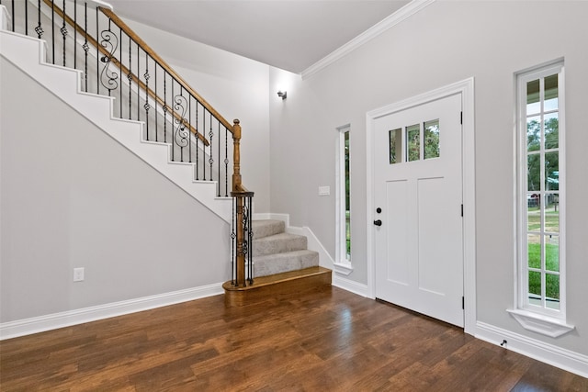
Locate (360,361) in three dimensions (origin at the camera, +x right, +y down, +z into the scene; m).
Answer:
(0.47, 1.17, 1.92)

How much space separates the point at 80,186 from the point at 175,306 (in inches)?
60.5

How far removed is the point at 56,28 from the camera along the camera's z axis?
335cm

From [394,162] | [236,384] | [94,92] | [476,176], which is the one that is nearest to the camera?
[236,384]

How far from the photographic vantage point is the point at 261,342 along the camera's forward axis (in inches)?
85.7

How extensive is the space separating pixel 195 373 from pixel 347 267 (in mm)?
2146

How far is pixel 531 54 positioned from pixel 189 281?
3764mm

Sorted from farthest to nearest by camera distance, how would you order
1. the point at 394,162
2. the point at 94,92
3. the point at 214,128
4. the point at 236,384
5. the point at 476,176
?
the point at 214,128, the point at 94,92, the point at 394,162, the point at 476,176, the point at 236,384

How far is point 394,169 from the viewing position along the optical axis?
2941mm

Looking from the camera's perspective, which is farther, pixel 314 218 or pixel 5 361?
pixel 314 218

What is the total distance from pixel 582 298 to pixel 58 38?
5.70 meters

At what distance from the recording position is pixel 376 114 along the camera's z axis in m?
3.10

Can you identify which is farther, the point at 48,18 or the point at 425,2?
the point at 48,18

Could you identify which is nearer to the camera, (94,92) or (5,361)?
(5,361)

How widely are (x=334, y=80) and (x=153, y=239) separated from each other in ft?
9.76

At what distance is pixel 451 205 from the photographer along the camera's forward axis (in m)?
2.47

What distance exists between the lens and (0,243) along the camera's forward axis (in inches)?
88.9

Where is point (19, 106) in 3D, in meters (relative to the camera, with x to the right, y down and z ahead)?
(-2.35, -0.77, 2.33)

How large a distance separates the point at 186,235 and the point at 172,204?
390mm

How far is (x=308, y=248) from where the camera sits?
161 inches

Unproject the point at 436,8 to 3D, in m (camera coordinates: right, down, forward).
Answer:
(1.34, -1.76, 2.54)

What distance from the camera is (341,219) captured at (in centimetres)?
369

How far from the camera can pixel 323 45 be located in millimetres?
3445
